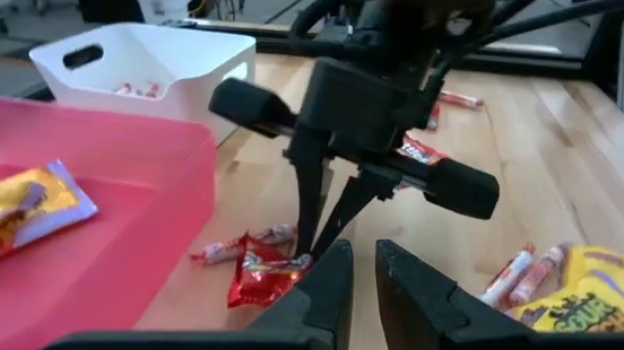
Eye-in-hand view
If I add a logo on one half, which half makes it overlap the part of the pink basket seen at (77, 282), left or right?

Left

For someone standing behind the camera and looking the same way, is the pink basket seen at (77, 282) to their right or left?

Left

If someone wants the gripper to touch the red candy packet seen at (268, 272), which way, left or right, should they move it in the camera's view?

Left

